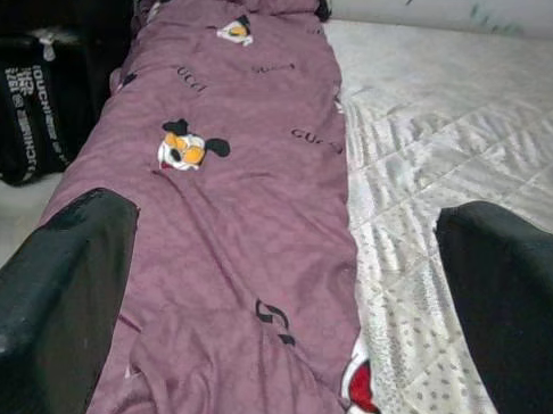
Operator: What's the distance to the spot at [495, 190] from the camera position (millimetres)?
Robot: 753 millimetres
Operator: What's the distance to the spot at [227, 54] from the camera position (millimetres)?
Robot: 966 millimetres
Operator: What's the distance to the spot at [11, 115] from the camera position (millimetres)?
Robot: 1094 millimetres
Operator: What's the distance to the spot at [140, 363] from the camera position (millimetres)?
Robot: 380 millimetres
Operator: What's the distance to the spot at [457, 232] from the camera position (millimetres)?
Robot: 97 millimetres
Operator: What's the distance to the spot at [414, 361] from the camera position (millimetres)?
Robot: 507 millimetres
